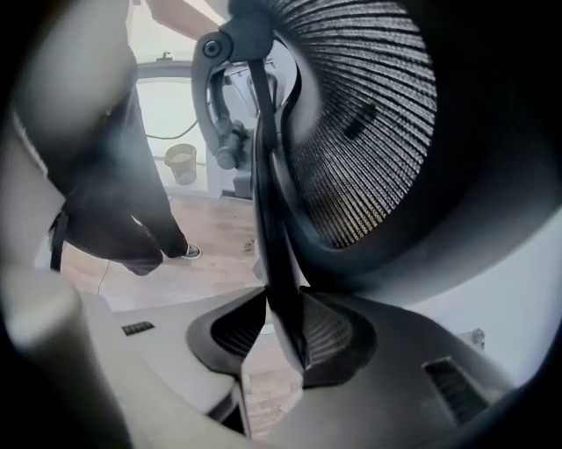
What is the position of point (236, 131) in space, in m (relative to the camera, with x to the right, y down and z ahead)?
(-0.095, -0.190, 0.238)

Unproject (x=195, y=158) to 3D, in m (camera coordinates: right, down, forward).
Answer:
(-0.731, -0.544, 0.935)

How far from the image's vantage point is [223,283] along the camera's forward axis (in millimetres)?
872

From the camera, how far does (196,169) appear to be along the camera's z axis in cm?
102.8

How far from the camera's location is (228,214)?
4.001 feet

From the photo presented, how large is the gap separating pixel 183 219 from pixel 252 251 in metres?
0.671

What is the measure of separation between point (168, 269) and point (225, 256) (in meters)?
0.445

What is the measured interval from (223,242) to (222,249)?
0.208ft

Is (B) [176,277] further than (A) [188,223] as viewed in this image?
No

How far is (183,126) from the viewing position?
80.6 cm

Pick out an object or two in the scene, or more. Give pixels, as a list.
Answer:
- mesh (370, 131)

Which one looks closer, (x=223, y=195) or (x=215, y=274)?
(x=215, y=274)

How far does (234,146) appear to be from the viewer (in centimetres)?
24.6

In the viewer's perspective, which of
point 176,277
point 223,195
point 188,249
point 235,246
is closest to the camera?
point 176,277

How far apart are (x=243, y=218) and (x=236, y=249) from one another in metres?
0.325

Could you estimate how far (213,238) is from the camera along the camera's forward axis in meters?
1.038

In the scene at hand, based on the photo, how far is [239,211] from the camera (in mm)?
1276

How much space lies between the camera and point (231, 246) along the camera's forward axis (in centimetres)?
105.8
